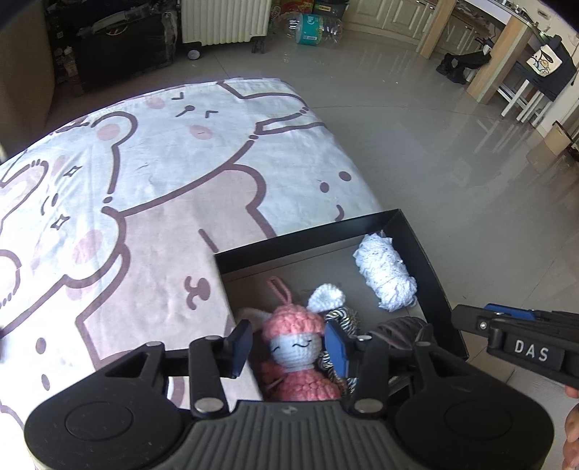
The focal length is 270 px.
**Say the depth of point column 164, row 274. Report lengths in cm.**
27.1 cm.

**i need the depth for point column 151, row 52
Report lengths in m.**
0.661 m.

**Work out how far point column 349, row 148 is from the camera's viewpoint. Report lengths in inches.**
26.1 in.

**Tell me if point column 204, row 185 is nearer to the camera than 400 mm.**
Yes.

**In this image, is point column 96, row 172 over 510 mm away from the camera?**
No.

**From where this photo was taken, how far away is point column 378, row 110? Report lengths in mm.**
785 mm.

